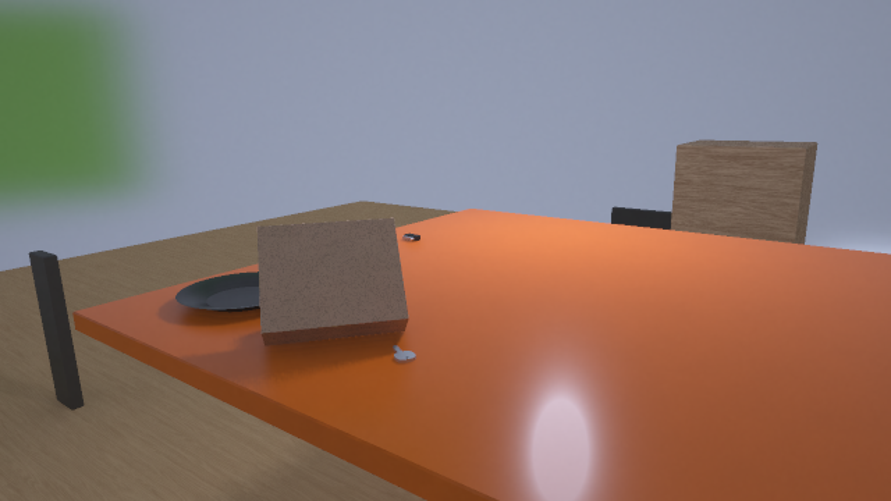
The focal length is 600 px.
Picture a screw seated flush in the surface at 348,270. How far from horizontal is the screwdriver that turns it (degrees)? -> 39
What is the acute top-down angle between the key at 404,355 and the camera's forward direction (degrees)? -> 26
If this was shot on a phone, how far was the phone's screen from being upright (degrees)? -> 14
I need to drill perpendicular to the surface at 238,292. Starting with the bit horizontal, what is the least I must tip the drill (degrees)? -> 89
